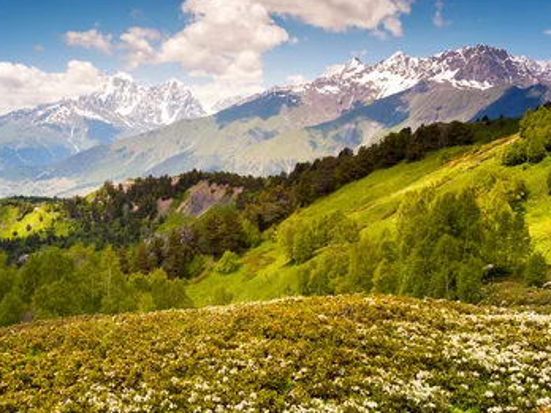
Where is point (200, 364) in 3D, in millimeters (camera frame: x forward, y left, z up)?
(16665, 2997, -6236)

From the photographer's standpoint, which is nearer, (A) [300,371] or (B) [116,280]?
(A) [300,371]

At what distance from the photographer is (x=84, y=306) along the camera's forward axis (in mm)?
59786

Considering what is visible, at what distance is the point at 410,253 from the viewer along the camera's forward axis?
166 ft

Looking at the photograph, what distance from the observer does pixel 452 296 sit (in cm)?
4364

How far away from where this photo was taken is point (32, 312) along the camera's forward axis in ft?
192

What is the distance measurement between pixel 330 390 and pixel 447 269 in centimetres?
3370

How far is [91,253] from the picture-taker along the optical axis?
72.8 m

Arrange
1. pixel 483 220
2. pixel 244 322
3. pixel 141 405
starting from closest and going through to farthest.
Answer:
pixel 141 405, pixel 244 322, pixel 483 220

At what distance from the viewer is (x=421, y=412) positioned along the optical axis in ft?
45.0

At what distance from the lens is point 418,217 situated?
53693mm

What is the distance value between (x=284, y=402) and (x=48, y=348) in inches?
518

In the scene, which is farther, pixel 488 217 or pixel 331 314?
pixel 488 217

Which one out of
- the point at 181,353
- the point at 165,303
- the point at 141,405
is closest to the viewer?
the point at 141,405

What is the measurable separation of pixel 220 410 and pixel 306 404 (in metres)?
2.69

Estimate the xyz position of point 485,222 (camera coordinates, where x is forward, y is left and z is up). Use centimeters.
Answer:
(5857, -2615, -219)

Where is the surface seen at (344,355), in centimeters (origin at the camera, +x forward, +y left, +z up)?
(1720, -259, -584)

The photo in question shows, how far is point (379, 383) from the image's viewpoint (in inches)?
589

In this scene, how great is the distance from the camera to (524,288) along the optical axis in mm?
42718

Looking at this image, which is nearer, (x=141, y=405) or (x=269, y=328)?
(x=141, y=405)

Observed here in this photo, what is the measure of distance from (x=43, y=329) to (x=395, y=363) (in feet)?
64.4

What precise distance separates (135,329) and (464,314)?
17119 millimetres

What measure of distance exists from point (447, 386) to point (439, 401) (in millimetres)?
1449
